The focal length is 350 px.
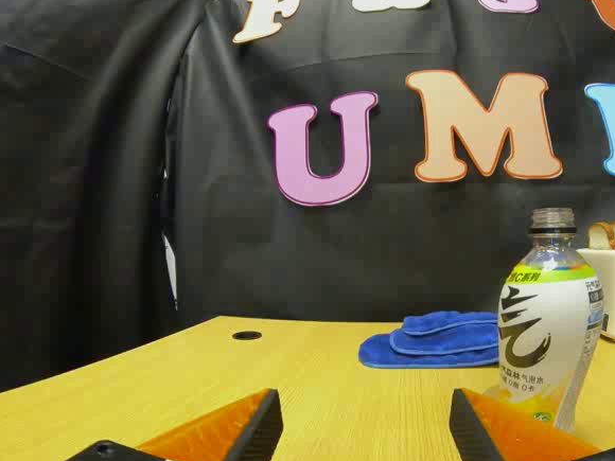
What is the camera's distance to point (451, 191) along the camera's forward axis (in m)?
0.591

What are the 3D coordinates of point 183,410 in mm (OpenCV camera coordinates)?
(-123, 183, 259)

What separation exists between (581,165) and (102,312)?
103.3cm

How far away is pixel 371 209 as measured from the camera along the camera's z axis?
63.3cm

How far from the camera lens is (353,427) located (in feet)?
0.739

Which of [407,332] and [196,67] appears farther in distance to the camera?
[196,67]

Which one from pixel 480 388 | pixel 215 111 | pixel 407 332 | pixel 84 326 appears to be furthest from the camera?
pixel 215 111

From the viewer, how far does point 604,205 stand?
506 millimetres

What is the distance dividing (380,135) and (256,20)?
1.938 ft

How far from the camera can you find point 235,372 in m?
0.360

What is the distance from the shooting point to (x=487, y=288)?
1.864ft

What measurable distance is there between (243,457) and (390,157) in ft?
2.034

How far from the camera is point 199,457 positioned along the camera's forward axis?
0.264 ft

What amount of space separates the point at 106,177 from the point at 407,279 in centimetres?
64.5

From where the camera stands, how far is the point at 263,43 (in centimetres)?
77.6

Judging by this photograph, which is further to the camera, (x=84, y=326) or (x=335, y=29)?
(x=335, y=29)

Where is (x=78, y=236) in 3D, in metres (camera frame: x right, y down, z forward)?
(-0.448, 0.006, 0.552)

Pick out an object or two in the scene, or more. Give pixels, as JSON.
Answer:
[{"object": "water bottle", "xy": [550, 317]}]
